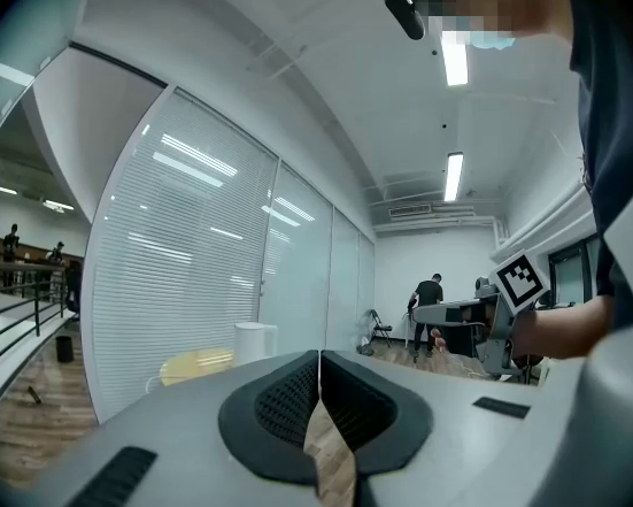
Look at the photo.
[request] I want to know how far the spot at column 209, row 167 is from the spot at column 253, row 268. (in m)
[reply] About 0.827 metres.
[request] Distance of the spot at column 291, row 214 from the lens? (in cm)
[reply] About 175.8 centimetres.
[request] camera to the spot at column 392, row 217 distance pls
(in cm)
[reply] About 376.2 centimetres.
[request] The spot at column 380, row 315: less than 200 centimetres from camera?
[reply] No.
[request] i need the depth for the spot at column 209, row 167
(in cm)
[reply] About 106.6 centimetres.
